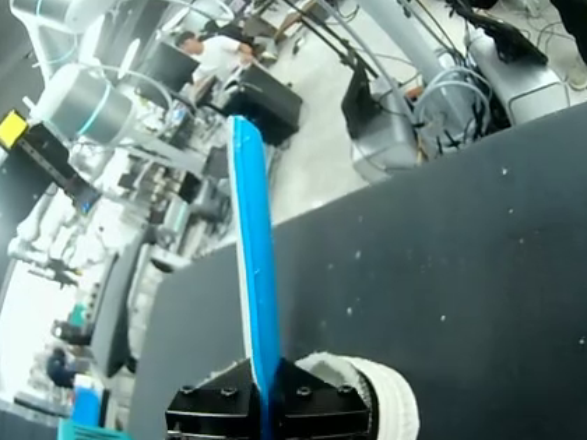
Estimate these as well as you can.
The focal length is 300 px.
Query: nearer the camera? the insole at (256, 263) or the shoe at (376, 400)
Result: the insole
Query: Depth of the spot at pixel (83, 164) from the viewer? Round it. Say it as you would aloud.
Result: one hundred thirty-six centimetres
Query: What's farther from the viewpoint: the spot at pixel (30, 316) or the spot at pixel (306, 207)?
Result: the spot at pixel (30, 316)
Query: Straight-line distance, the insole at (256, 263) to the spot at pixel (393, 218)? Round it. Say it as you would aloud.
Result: fifteen centimetres
